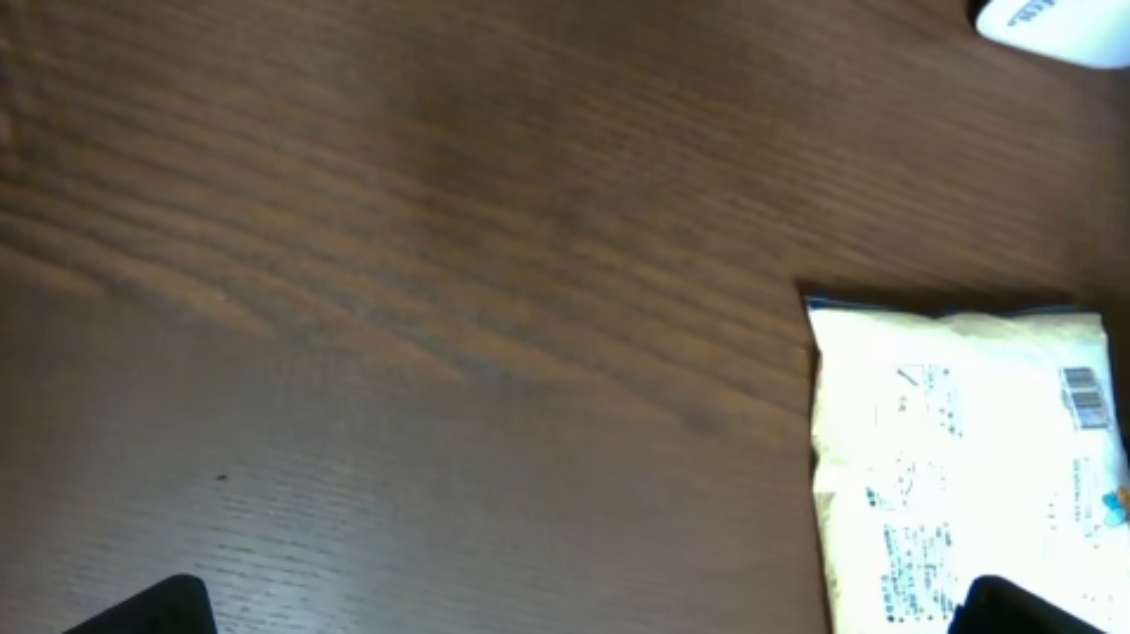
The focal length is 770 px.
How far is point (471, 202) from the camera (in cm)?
29.7
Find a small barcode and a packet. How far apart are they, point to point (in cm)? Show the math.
Small barcode: at (1083, 389), depth ≈ 29.7 cm
Packet: at (975, 488), depth ≈ 30.0 cm
Difference in the image plane ≈ 5.7 cm
Depth difference = 30.0 - 29.7 = 0.3 cm
Straight-line distance = sqrt(difference in the image plane^2 + depth difference^2) = sqrt(5.7^2 + 0.3^2) = 5.7 cm
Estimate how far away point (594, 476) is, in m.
0.307
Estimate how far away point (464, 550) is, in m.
0.296
